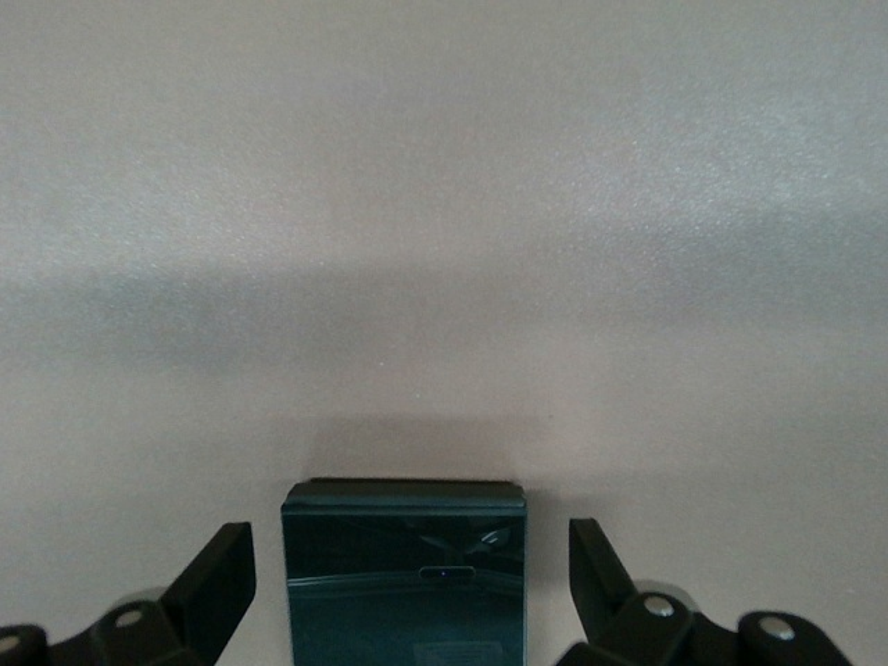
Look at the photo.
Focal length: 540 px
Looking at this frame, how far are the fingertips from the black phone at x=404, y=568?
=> approx. 14 mm
